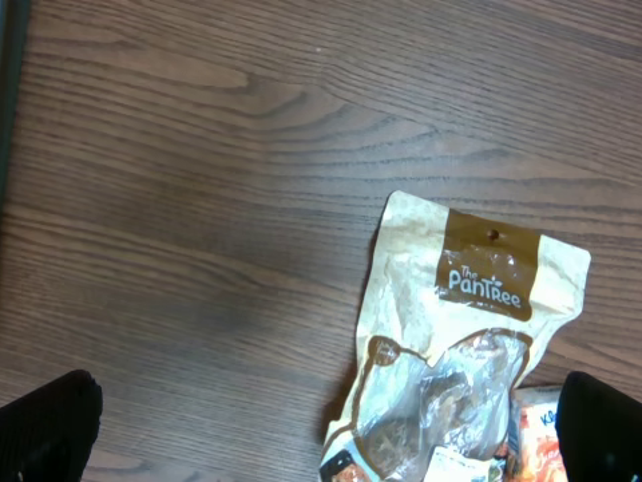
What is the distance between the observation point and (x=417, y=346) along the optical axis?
0.972 feet

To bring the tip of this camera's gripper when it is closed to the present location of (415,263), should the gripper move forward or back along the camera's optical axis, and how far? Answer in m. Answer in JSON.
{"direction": "forward", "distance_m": 0.194}

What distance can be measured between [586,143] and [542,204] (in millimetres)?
52

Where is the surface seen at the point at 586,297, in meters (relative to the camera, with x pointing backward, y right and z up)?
(-0.319, 0.197, -0.042)

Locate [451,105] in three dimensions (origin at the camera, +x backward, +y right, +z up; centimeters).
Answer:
(-29.7, 8.9, 9.3)

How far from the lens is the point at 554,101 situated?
30.0 cm

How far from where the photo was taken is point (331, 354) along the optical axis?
1.028 ft

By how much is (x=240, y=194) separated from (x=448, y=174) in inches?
5.70

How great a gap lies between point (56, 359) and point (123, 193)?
0.418 ft

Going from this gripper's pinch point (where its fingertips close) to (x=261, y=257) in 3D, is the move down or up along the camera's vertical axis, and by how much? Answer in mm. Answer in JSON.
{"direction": "up", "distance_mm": 22}

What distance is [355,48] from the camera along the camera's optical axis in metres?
0.289

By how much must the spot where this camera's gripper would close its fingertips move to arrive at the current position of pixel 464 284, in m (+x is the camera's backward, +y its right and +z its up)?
(-0.193, 0.096, 0.005)

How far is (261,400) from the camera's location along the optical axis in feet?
1.034

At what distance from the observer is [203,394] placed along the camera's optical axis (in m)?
0.312

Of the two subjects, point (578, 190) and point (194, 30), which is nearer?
point (194, 30)

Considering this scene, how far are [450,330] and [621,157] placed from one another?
6.93 inches

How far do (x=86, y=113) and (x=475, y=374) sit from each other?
1.033ft

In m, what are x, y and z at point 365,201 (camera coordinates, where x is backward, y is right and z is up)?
(-0.301, 0.031, 0.027)

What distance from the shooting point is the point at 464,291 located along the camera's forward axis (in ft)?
0.941

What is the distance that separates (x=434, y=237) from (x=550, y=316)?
0.327 ft

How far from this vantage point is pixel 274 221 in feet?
0.982

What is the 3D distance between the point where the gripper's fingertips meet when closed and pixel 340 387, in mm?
234

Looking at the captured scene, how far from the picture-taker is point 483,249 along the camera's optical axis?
0.972 feet
